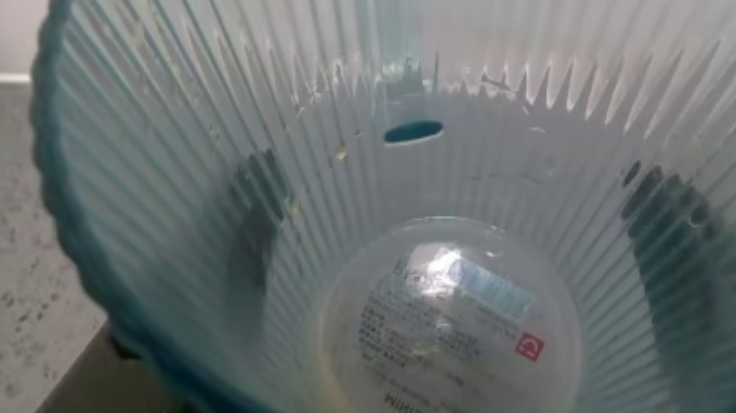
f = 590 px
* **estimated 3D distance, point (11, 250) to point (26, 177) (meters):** 0.044
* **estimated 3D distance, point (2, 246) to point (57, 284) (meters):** 0.034
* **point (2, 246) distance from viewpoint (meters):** 0.267
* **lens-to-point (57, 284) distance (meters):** 0.257
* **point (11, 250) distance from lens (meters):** 0.265
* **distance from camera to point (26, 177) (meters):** 0.293
